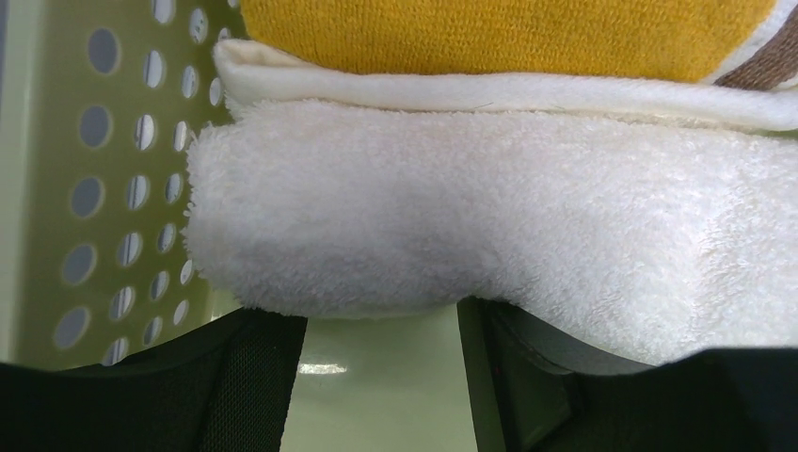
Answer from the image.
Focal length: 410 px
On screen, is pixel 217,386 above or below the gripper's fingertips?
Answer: Below
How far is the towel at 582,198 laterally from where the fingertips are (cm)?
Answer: Right: 5.2 centimeters
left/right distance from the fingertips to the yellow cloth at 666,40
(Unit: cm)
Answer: Right: 6.6 centimeters
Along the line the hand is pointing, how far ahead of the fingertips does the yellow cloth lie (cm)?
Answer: 0.9 centimeters
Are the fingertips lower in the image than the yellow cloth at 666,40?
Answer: Yes
